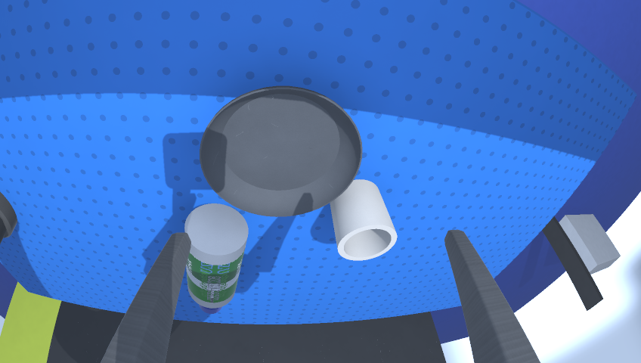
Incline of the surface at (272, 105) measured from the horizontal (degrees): 0
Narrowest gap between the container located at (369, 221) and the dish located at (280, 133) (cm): 1
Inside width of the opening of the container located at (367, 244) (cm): 4
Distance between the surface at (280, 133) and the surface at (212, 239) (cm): 10
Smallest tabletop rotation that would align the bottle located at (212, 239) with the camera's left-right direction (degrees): 71
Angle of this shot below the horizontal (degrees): 46
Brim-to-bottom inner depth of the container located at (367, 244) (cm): 5
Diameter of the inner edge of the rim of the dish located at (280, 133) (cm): 11
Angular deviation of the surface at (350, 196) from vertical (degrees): 2
